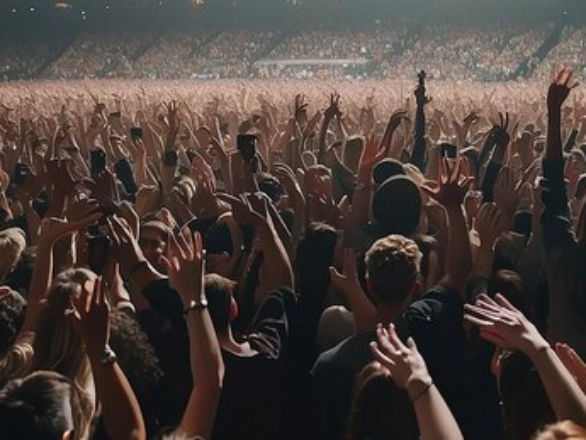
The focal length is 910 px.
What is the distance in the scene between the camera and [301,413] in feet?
13.4

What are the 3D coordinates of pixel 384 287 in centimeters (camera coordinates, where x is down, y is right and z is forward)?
(28, 38, 373)

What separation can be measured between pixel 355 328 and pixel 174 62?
43.8 metres

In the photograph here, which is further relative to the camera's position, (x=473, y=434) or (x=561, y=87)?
(x=561, y=87)

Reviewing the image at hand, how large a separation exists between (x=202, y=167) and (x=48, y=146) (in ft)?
12.8

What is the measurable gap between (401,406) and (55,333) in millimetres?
1379

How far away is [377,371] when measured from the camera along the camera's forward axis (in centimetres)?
284

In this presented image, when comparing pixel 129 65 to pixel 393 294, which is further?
pixel 129 65

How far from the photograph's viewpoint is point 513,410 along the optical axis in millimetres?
3052

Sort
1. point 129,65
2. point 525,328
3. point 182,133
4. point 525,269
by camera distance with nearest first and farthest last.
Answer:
point 525,328
point 525,269
point 182,133
point 129,65

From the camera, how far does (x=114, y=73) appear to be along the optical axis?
46766 millimetres

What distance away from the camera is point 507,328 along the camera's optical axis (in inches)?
102

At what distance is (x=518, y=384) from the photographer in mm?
3039

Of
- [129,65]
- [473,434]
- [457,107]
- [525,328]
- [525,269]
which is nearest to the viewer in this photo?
[525,328]

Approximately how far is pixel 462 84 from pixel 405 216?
86.2ft

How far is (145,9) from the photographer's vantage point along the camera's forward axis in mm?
52364

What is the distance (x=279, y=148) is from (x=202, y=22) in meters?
41.8

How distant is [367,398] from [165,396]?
1.27 meters

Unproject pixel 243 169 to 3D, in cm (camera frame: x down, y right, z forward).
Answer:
(-39, -37, 707)

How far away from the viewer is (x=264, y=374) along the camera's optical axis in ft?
11.9

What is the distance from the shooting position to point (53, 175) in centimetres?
531

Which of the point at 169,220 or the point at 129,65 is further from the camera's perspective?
the point at 129,65

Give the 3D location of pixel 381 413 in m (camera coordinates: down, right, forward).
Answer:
(0.61, 0.28, 2.84)
